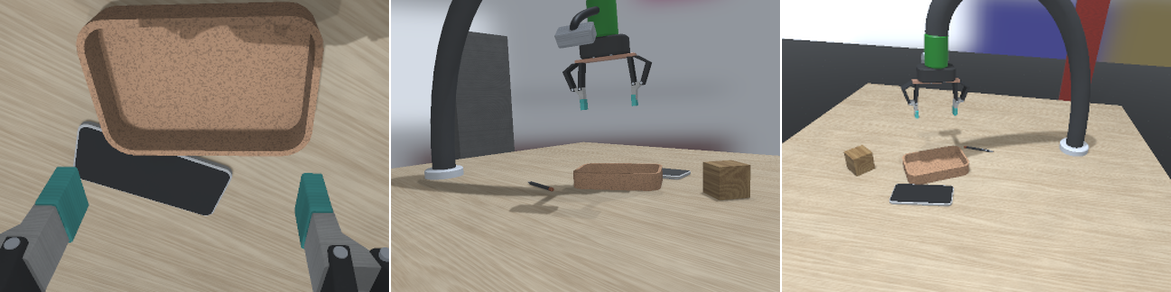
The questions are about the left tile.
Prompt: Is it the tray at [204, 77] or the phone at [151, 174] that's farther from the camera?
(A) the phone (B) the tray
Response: (A)

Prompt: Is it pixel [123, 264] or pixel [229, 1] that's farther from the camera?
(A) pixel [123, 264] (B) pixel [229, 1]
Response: (A)

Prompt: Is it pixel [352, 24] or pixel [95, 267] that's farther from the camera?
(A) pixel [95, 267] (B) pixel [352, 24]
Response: (A)

